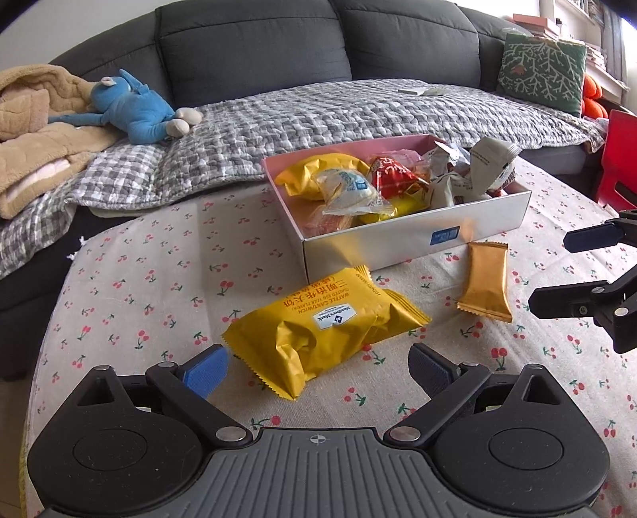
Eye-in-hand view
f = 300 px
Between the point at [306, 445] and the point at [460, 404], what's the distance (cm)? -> 4.3 cm or so.
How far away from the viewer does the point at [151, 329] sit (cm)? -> 21.7 cm or so.
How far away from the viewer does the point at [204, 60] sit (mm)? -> I'd estimate 637 mm.
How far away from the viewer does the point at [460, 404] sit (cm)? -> 7.0 cm or so.
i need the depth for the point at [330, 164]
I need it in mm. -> Estimated at 312 mm.
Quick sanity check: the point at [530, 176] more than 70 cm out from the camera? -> No.
